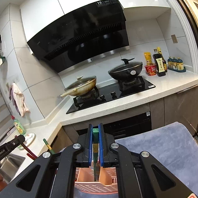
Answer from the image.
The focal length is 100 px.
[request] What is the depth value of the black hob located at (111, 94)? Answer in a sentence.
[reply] The camera is 75.3 centimeters from the black hob located at (111, 94).
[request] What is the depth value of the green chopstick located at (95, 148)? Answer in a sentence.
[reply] The camera is 10.9 centimeters from the green chopstick located at (95, 148).
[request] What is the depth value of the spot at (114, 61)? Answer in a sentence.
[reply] The camera is 105.5 centimeters from the spot at (114, 61).
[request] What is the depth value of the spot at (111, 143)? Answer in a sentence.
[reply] The camera is 8.3 centimeters from the spot at (111, 143).
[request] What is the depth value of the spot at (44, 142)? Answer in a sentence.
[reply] The camera is 49.8 centimeters from the spot at (44, 142).
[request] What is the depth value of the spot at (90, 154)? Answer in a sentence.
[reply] The camera is 7.1 centimeters from the spot at (90, 154).
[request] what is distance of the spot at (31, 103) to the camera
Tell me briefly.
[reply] Roughly 68.3 centimeters from the viewpoint.
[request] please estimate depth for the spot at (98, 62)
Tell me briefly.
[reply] 107.6 centimeters or so.
